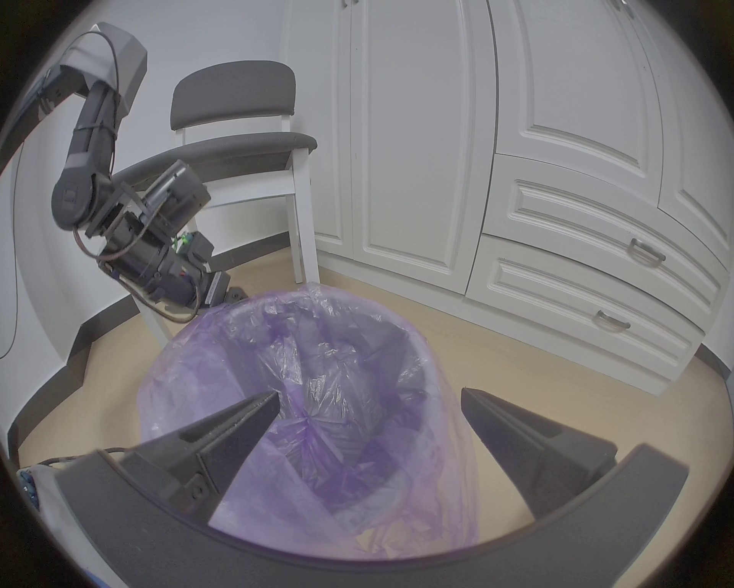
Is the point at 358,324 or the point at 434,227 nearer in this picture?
the point at 358,324

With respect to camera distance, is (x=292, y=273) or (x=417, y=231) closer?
(x=417, y=231)

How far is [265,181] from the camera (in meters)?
0.256

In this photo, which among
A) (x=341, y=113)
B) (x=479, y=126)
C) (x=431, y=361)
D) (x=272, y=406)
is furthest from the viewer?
(x=341, y=113)

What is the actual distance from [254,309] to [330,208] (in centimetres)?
57.0

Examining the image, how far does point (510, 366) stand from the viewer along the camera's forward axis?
1.324ft

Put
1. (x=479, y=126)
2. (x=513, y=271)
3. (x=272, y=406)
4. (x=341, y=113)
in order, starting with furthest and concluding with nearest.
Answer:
(x=341, y=113), (x=513, y=271), (x=479, y=126), (x=272, y=406)

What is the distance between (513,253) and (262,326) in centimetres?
51.5

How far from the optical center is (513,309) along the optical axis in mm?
441

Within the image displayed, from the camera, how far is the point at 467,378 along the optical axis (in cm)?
39.0

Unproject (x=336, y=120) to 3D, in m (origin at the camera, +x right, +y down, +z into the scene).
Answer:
(-0.094, -0.545, 0.493)

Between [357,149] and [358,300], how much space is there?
0.526m

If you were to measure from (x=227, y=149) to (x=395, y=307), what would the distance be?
56.1 centimetres

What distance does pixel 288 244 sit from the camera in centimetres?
111.6

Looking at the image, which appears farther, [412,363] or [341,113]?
[341,113]

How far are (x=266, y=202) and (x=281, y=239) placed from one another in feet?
0.736

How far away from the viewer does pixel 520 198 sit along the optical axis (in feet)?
1.080

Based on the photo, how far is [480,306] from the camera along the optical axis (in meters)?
0.507

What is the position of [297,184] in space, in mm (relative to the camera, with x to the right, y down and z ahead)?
(-108, -173, 275)

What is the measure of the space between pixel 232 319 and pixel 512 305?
1.904 ft

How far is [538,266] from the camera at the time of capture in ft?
1.198

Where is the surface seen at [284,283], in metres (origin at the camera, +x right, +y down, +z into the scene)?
(-0.324, -0.046, 0.749)

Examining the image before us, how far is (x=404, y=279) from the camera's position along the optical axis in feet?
2.066
